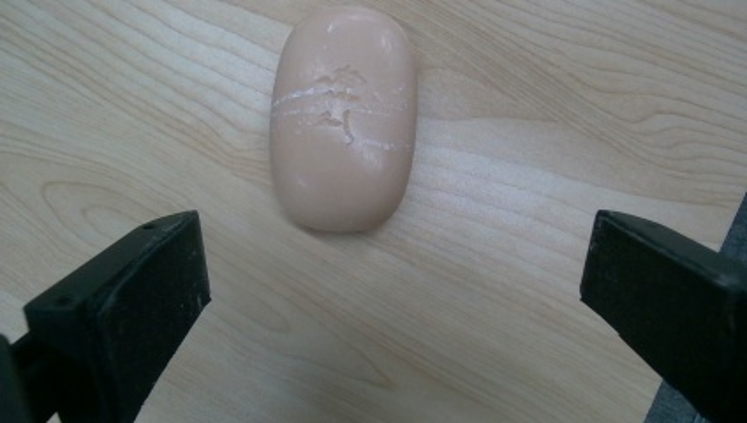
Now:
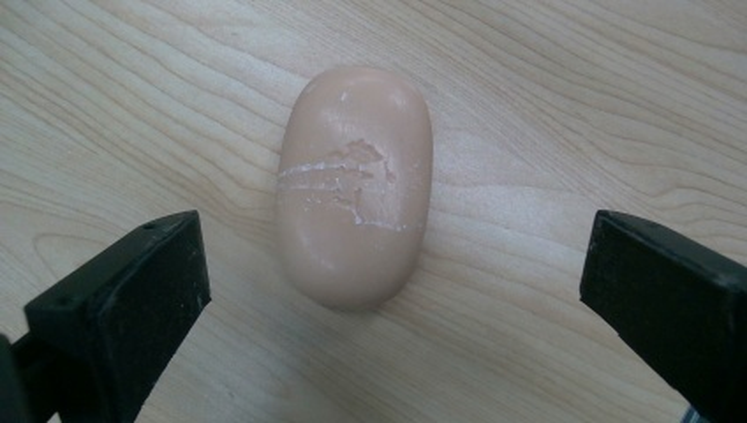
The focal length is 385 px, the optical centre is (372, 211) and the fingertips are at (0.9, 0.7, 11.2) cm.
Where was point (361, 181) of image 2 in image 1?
[349, 103]
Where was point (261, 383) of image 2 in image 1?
[261, 318]
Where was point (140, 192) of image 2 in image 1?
[142, 139]
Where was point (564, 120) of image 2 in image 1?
[543, 55]
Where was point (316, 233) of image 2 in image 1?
[308, 154]
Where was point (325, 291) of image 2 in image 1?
[318, 214]
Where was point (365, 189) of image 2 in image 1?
[353, 110]
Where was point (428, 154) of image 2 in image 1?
[413, 81]
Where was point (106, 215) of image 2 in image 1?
[110, 162]
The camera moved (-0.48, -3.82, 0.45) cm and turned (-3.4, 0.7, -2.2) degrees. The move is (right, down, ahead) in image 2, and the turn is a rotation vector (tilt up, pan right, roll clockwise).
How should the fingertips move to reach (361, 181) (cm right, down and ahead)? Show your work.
Match in image 1: (349, 103)
Lens distortion: small
Without the rotation = (349, 103) rotated by (3.4, -0.7, 2.2) degrees = (348, 77)
Disparity in y = 77 - 181 = -104 px
Pixels from centre = 77 - 211 = -134 px
Depth = (focal length × move down - pixels from centre × move ahead) / disparity = (385 × (-3.82) - (-134) × 0.45) / (-104) = (-1470.7 - (-60.3)) / (-104) = -1410.4 / (-104) = 13.6 cm
Right of the camera = (x - centre x) × depth / focal length = (361 - 372) × 13.6 / 385 = -0.4 cm
Down from the camera = (y - centre y) × depth / focal length = (181 - 211) × 13.6 / 385 = -1.1 cm
From the fingertips = (right, down, depth) - fingertips = (-0.4, -1.1, 13.6) - (0.9, 0.7, 11.2) = (-1.3, -1.8, 2.4) cm
Would closing now pinch that exact spot? no
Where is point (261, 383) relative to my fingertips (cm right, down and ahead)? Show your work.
Match in image 1: (261, 318)
Lens distortion: small
Without the rotation = (261, 318) rotated by (3.4, -0.7, 2.2) degrees = (254, 290)
Disparity in y = 290 - 383 = -93 px
Pixels from centre = 290 - 211 = 79 px
Depth = (focal length × move down - pixels from centre × move ahead) / disparity = (385 × (-3.82) - 79 × 0.45) / (-93) = (-1470.7 - 35.55) / (-93) = -1506.25 / (-93) = 16.2 cm
Right of the camera = (x - centre x) × depth / focal length = (261 - 372) × 16.2 / 385 = -4.7 cm
Down from the camera = (y - centre y) × depth / focal length = (383 - 211) × 16.2 / 385 = 7.2 cm
From the fingertips = (right, down, depth) - fingertips = (-4.7, 7.2, 16.2) - (0.9, 0.7, 11.2) = (-5.6, 6.5, 5.0) cm
Would closing now pinch that exact spot? no
